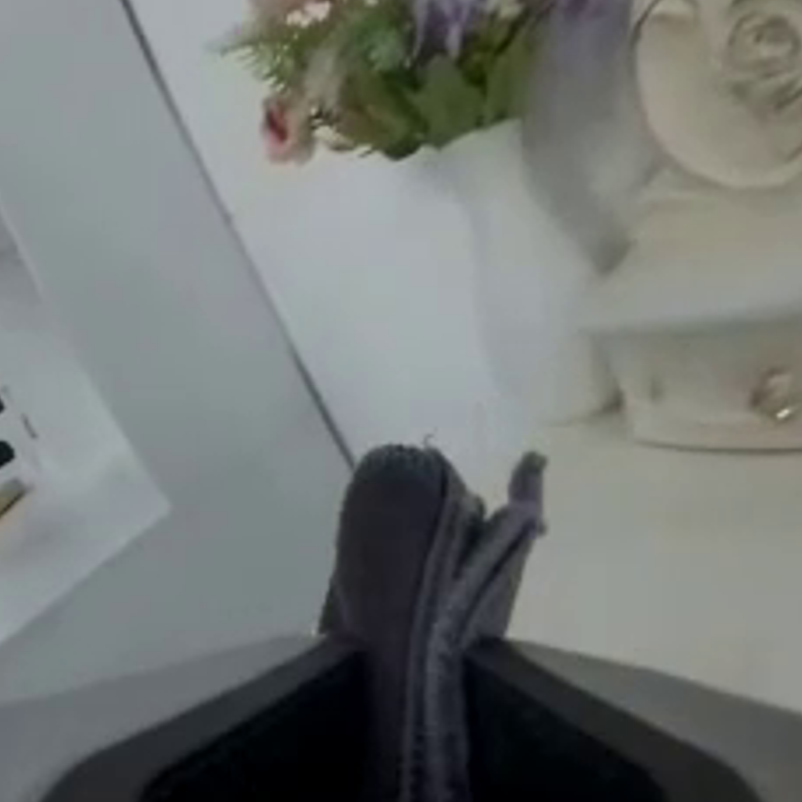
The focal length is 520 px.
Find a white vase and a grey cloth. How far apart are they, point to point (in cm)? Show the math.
White vase: pixel (537, 274), depth ≈ 32.7 cm
Grey cloth: pixel (429, 569), depth ≈ 10.3 cm
Offset in the image plane ≈ 12.6 cm
Depth offset = 32.7 − 10.3 = 22.4 cm
Distance = √(offset in the image plane² + depth offset²) = √(12.6² + 22.4²) = 25.7 cm
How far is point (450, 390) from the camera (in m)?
0.576
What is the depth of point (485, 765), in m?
0.086
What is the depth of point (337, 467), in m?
0.743
